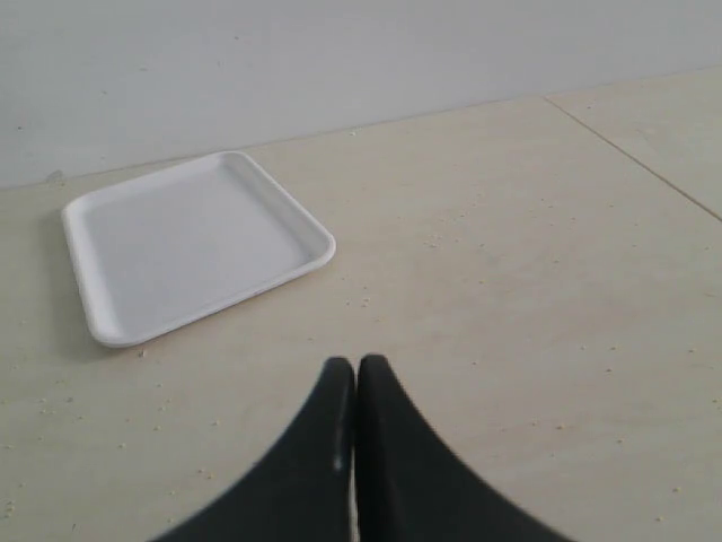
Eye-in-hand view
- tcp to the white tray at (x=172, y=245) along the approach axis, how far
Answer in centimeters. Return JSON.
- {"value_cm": 37.2}
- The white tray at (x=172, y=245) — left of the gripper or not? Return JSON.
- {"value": true}
